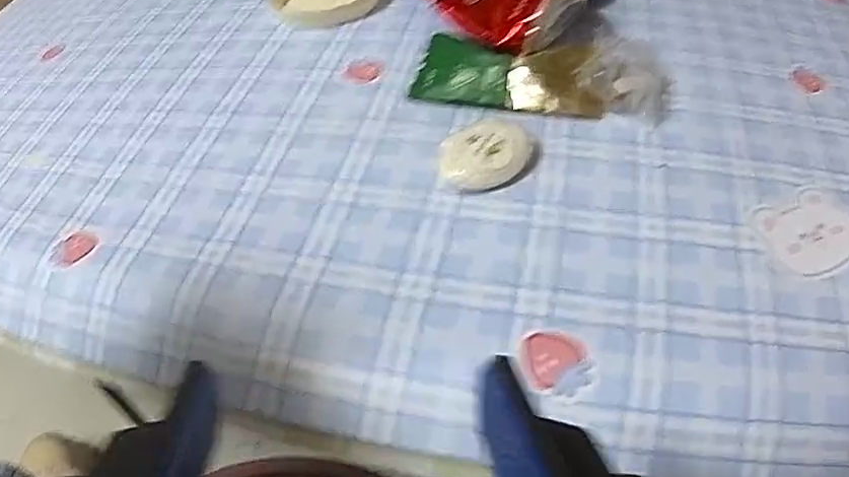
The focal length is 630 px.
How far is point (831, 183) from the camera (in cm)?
26.2
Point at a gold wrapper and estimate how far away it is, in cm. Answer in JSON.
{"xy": [560, 82], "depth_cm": 33.1}
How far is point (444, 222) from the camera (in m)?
0.296
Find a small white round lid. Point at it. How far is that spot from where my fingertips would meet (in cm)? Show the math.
Where the fingertips would meet: at (355, 393), depth ~ 12.9 cm
Small white round lid: at (486, 157), depth ~ 30.1 cm
Forward = object depth - fingertip depth = 30.1 - 12.9 = 17.2 cm
Right of the fingertips ~ 6.6 cm
Down from the fingertips ~ -6.8 cm
Straight-line distance = sqrt(forward**2 + right**2 + down**2) = sqrt(17.2**2 + 6.6**2 + (-6.8)**2) = 19.6 cm
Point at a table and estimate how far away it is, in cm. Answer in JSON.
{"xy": [249, 199], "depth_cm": 33.3}
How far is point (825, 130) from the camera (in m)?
0.288
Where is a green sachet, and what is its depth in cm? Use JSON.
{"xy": [456, 70], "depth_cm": 35.2}
